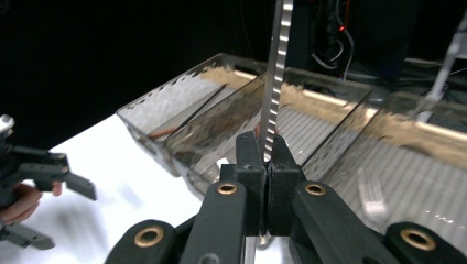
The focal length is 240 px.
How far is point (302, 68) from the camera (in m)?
1.455
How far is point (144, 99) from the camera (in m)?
0.455
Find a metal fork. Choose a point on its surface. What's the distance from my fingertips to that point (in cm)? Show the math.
Where the fingertips would meet: pixel (252, 146), depth ≈ 11.2 cm
Metal fork: pixel (371, 196), depth ≈ 28.8 cm
Ahead = object depth − fingertip depth = 28.8 − 11.2 = 17.6 cm
Right of the fingertips ≈ 15.8 cm
Down from the fingertips ≈ 7.1 cm
Total distance = √(ahead² + right² + down²) = √(17.6² + 15.8² + 7.1²) = 24.7 cm
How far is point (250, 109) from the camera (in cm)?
42.3
